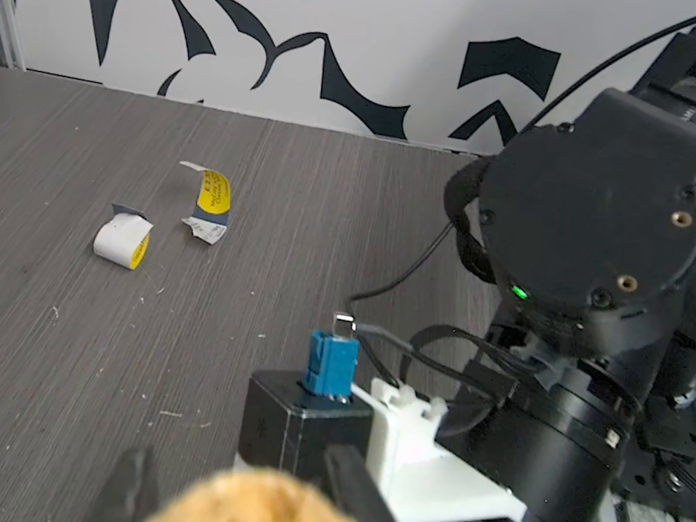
### Give me the range from the camera to the point at (35, 221). Use cm.
52.7 cm.

### Give me the range from the camera to the point at (84, 160). Use cm.
59.8 cm.

### Give me the range from the camera to the point at (341, 496). Use cm.
8.9 cm.

### Give me the range from the camera to the point at (557, 430). Use cm.
22.6 cm.

### Give me the range from the camera to the point at (580, 157). Use cm.
18.5 cm.

### Give me the range from the camera to the point at (258, 418). Use cm.
18.6 cm.

